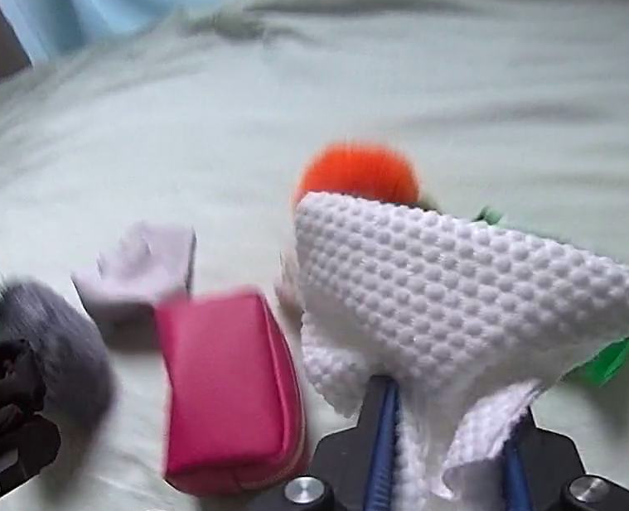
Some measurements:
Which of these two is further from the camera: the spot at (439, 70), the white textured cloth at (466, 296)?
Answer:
spot at (439, 70)
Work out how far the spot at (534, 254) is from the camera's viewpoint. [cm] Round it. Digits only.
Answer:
9
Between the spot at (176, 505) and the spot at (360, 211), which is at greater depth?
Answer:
spot at (176, 505)
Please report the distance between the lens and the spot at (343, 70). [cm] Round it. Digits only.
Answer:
46
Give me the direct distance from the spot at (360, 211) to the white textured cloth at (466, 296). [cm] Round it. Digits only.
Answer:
3
